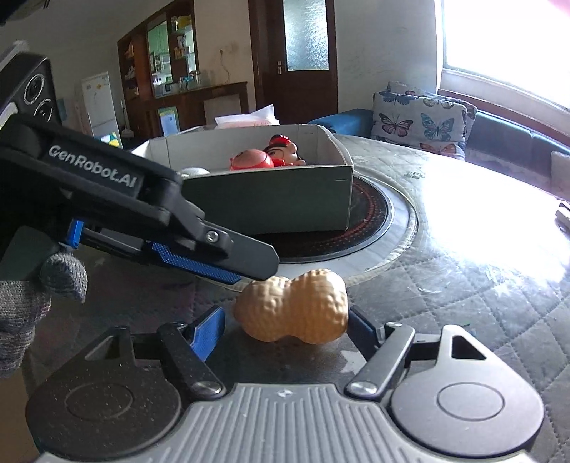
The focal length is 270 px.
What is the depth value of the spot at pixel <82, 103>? around 282.2 cm
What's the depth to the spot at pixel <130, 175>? around 7.4 cm
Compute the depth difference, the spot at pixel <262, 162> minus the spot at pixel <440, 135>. around -99.6 cm
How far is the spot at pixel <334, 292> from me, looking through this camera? around 14.2 cm
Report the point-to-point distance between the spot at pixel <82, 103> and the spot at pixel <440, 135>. around 451.4 cm
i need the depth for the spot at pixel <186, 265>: around 15.4 cm
